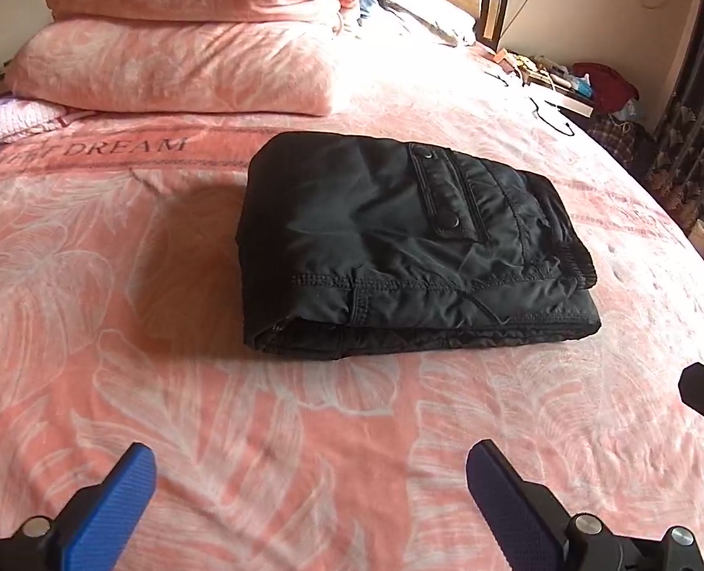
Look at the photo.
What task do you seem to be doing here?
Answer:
Probably folding or handling clothing
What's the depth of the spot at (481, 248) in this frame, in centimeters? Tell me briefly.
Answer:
Depth: 31.2cm.
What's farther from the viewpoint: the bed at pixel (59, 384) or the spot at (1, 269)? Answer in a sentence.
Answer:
It's the spot at (1, 269).
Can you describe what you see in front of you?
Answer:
A folded black garment with a snap-button pocket lies on a bed with a pink, leaf-patterned cover. Pink pillows or cushions are stacked at the back left, and a cluttered surface and a dark patterned curtain are at the back right. The two tips of my gripper show at the bottom of the view.
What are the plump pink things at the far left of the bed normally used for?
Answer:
They look like pillows, which are used to rest the head on.
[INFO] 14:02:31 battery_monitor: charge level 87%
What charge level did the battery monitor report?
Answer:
87%
